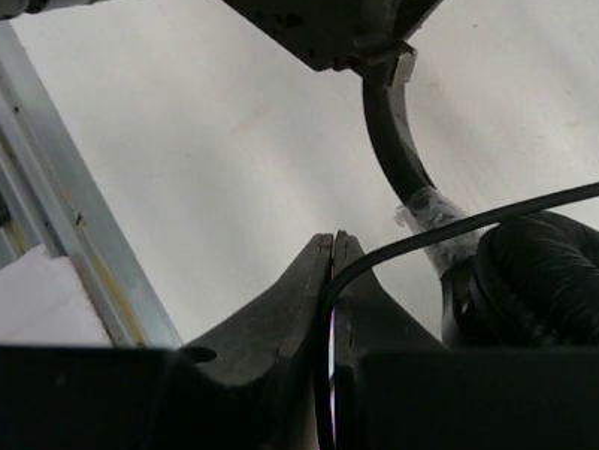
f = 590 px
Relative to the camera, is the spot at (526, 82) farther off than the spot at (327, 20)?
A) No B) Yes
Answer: B)
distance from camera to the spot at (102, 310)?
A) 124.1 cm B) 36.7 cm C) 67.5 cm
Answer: B)
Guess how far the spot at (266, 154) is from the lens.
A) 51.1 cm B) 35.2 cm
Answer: B)
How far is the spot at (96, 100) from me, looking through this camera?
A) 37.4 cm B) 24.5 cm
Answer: A)
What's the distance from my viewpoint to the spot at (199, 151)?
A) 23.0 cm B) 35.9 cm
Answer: B)
